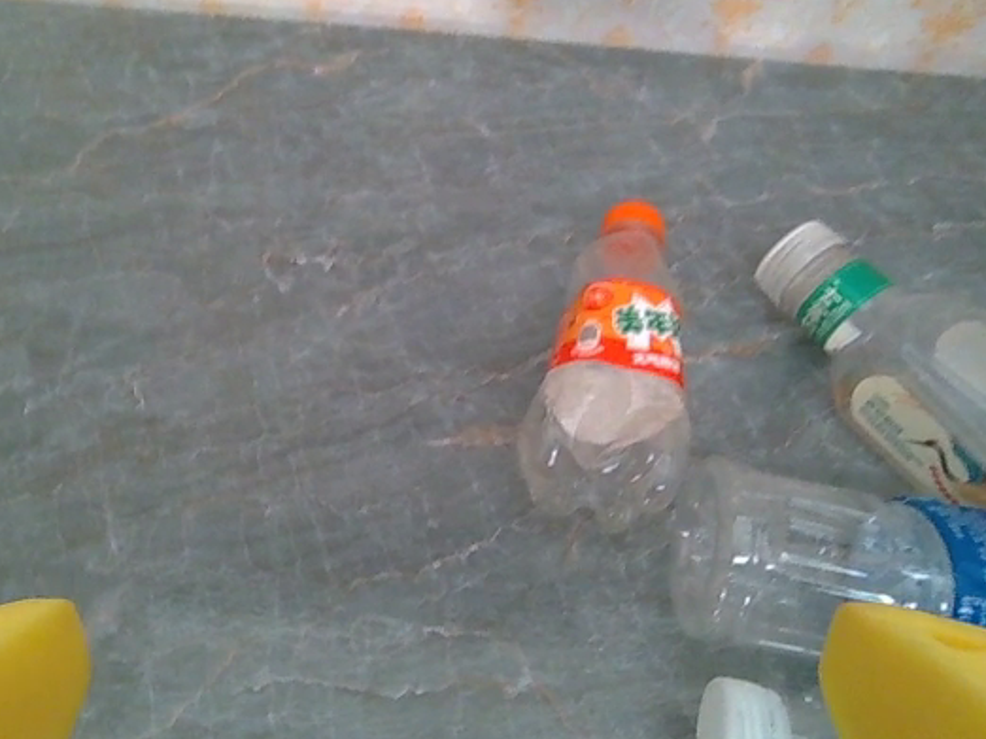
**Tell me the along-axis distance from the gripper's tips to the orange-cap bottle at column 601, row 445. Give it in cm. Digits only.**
15.6

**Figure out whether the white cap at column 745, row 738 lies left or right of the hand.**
right

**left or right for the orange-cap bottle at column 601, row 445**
right

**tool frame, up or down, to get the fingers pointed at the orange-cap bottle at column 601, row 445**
down

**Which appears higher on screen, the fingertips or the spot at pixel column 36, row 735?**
the fingertips

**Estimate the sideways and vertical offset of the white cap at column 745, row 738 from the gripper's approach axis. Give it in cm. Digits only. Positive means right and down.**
(8.7, 12.3)

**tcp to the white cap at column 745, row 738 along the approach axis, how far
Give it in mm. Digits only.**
80

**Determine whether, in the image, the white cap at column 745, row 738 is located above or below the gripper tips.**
below

